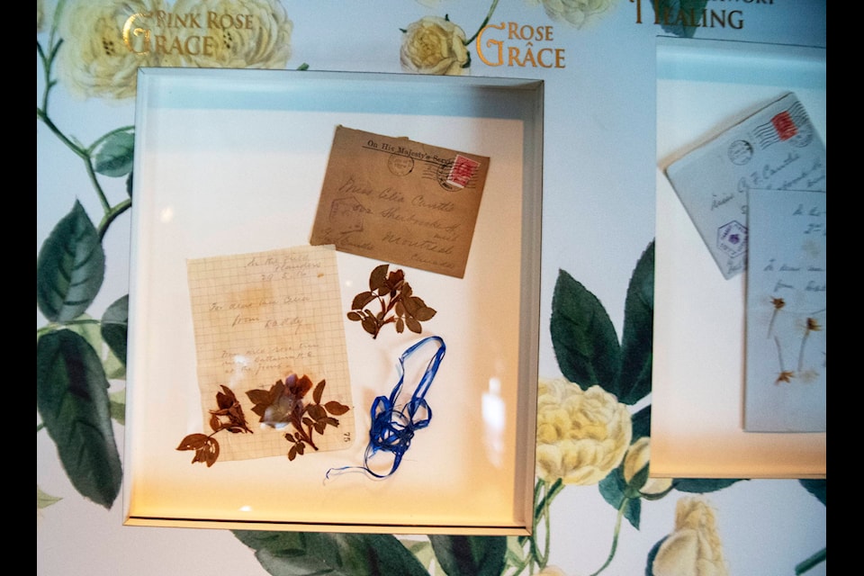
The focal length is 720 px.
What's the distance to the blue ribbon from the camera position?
The photo places the blue ribbon at a depth of 62.1 cm.

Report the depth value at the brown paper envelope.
In this image, the depth of the brown paper envelope is roughly 62.9 cm.

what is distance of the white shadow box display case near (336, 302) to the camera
The photo places the white shadow box display case near (336, 302) at a depth of 62.8 cm.

